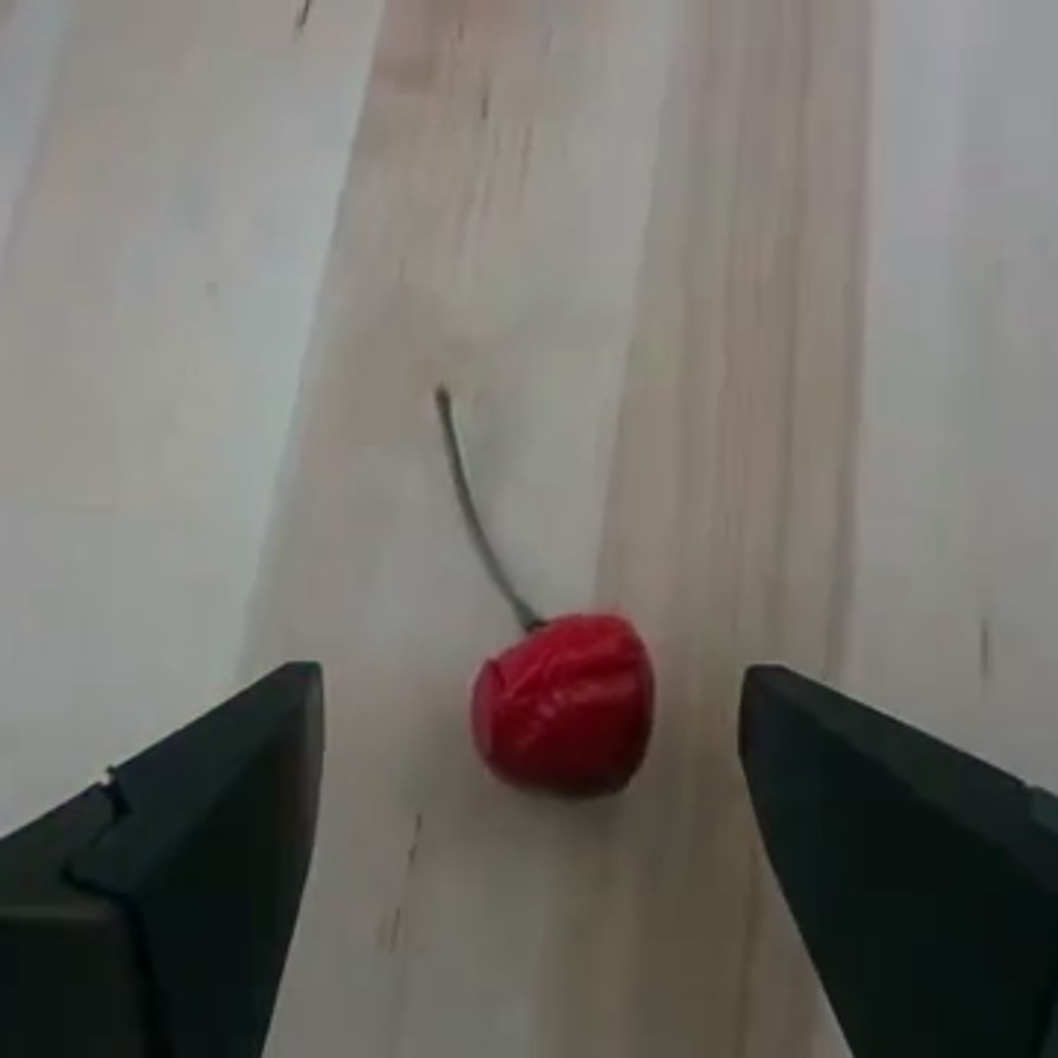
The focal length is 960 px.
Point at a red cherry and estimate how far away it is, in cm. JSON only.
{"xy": [565, 700], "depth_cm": 10.7}
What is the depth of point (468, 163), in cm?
13.8
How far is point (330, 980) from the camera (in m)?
0.115
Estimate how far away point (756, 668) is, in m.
0.106
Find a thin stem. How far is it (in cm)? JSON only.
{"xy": [468, 509], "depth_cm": 12.7}
